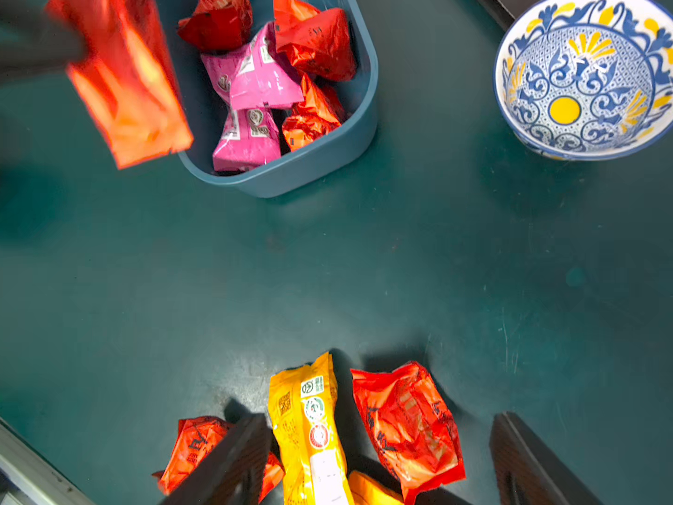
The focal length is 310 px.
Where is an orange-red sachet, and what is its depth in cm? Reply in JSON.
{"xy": [123, 80], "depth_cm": 18.1}
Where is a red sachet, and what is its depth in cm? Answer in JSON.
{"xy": [405, 414], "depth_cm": 22.5}
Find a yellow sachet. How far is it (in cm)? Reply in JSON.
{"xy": [319, 501], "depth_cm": 21.8}
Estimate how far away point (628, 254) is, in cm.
24.6
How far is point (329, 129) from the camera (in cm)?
25.8
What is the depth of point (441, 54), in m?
0.302
